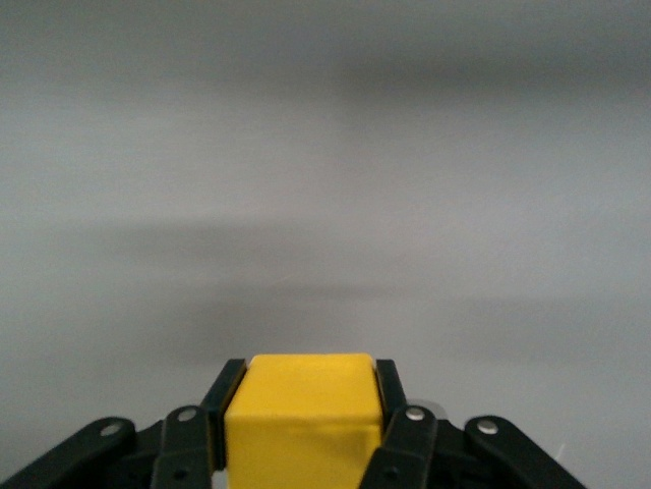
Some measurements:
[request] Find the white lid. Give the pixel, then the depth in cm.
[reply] I'd need a view that shows the white lid, and this one doesn't.
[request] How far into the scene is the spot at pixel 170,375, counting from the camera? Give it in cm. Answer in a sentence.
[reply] It's roughly 34.6 cm from the lens.
